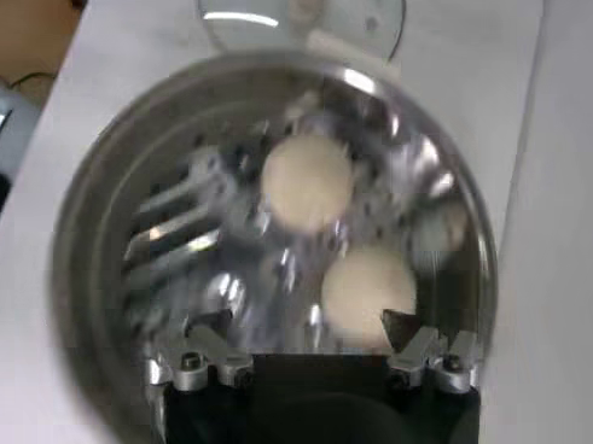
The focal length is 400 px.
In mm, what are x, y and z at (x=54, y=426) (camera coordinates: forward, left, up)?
(406, 254, -215)

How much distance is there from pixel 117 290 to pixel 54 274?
69mm

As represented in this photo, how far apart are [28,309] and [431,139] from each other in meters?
0.433

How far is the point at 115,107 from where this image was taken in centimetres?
45.8

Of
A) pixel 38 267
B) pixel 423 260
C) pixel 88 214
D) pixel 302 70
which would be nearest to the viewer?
pixel 88 214

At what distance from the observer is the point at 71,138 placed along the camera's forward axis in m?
0.444

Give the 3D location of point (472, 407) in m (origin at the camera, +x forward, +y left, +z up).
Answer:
(0.142, -0.063, -0.067)

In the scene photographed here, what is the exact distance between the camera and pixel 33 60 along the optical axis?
1097 mm

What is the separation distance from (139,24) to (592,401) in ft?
2.470

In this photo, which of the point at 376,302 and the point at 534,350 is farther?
the point at 534,350

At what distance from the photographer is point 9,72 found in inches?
42.46

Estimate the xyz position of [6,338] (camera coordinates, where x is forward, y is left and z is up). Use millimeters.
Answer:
(406, 305, -123)

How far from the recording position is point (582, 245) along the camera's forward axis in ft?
1.615

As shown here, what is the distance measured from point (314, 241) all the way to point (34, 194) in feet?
1.058

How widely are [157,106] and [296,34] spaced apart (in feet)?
1.054

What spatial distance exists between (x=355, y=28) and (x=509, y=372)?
49.0 centimetres

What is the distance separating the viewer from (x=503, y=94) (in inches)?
22.53

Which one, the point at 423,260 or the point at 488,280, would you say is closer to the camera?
the point at 488,280

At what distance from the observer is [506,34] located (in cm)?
58.7

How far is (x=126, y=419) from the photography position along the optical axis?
22.4 centimetres

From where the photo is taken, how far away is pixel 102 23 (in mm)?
466

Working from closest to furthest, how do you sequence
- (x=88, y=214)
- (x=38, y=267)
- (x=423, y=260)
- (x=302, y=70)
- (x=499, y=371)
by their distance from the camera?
1. (x=88, y=214)
2. (x=302, y=70)
3. (x=423, y=260)
4. (x=38, y=267)
5. (x=499, y=371)

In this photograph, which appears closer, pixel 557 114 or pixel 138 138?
pixel 138 138
